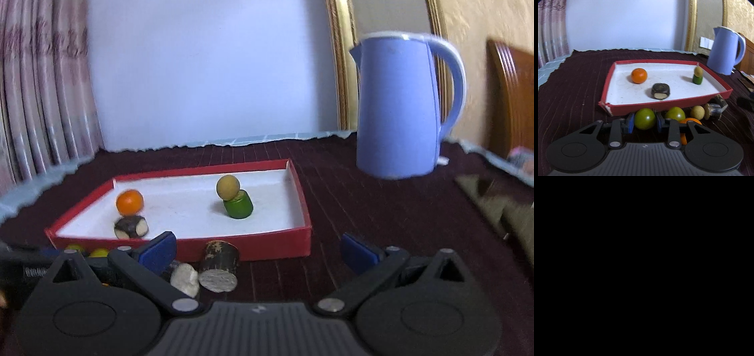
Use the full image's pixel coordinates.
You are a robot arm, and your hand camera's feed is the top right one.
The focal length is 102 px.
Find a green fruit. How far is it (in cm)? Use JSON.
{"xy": [644, 118], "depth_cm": 13.0}
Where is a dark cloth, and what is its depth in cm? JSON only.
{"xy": [572, 84], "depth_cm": 24.6}
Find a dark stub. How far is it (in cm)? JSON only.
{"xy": [660, 91], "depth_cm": 20.4}
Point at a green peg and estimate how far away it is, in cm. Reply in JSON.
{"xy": [697, 75], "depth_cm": 25.1}
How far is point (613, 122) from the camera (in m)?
0.093
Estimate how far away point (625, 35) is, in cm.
80.3
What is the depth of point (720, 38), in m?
0.325
